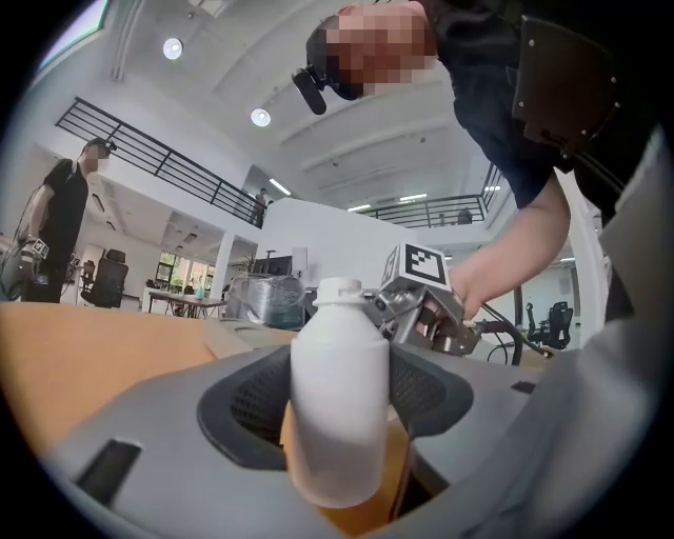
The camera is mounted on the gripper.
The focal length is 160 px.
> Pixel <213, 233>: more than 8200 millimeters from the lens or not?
no
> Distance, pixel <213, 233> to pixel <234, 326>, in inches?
Straight-line distance, pixel <213, 233> to pixel <234, 326>: 246.2 inches.
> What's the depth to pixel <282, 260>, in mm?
Along the camera's viewing axis, pixel <282, 260> is 3938 millimeters out.
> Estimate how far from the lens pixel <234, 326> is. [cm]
Pixel <234, 326> has a depth from the camera of 38.2 centimeters.
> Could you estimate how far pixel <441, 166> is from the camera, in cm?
In this image, the depth of pixel <441, 166> is roughly 582.9 centimeters.
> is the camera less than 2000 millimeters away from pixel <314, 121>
no
